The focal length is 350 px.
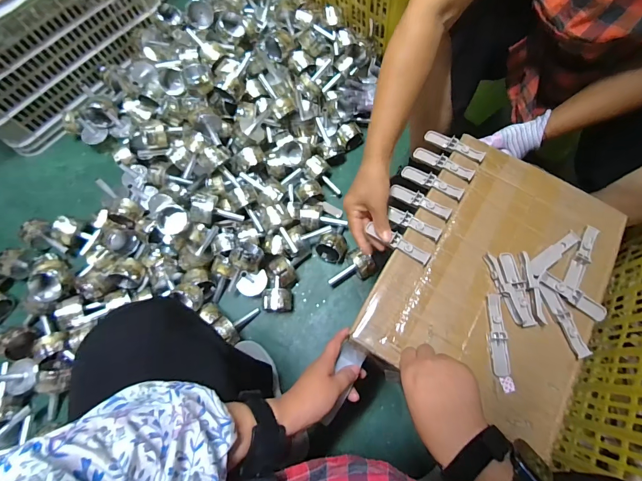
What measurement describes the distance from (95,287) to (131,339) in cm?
45.0

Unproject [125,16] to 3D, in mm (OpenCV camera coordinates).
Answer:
(-483, -563, 869)

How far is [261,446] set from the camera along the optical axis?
368mm

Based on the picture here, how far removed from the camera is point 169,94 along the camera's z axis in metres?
0.806

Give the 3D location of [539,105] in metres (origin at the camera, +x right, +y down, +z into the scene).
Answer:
(0.424, -0.262, 0.625)

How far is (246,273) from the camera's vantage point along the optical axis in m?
0.707

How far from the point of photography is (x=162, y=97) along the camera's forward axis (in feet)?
2.663

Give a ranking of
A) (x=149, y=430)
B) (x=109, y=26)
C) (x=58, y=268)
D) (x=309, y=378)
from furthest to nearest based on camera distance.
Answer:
(x=109, y=26)
(x=58, y=268)
(x=309, y=378)
(x=149, y=430)

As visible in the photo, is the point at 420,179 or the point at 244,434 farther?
the point at 420,179

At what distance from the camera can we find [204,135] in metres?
0.739

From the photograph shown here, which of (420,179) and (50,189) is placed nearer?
(420,179)

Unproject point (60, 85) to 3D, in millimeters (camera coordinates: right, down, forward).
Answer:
(-625, -380, 866)

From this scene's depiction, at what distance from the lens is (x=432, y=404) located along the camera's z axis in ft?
1.161

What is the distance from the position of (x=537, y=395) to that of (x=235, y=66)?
32.45 inches

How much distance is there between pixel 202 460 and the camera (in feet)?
1.036

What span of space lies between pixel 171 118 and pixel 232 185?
211 mm

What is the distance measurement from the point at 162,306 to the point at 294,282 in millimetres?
419

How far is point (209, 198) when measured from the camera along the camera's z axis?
74.7 centimetres

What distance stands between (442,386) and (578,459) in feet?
1.419

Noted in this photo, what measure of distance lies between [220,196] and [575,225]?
2.220ft

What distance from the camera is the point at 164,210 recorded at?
2.520 ft

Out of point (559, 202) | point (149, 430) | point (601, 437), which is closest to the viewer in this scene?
point (149, 430)
